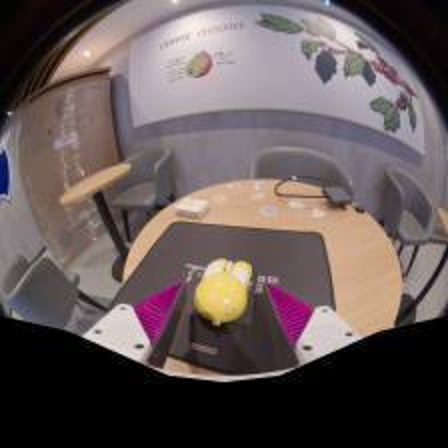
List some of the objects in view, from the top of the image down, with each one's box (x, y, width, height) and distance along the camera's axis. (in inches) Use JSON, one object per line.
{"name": "gray chair", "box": [250, 146, 104, 52], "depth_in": 40.2}
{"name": "gray chair", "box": [110, 148, 66, 94], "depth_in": 60.2}
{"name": "small wooden table", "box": [60, 164, 72, 118], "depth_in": 27.3}
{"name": "small wooden table", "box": [124, 180, 278, 194], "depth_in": 7.9}
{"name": "black power adapter", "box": [322, 186, 30, 22], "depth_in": 13.9}
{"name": "small white card", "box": [212, 194, 14, 10], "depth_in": 17.2}
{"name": "small white card", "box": [288, 200, 18, 10], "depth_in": 15.4}
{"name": "small white card", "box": [262, 206, 14, 10], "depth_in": 14.8}
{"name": "small white card", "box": [312, 208, 14, 10], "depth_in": 14.0}
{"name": "black mat", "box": [112, 222, 222, 86], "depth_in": 9.6}
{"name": "yellow toy", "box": [194, 258, 58, 68], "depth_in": 6.4}

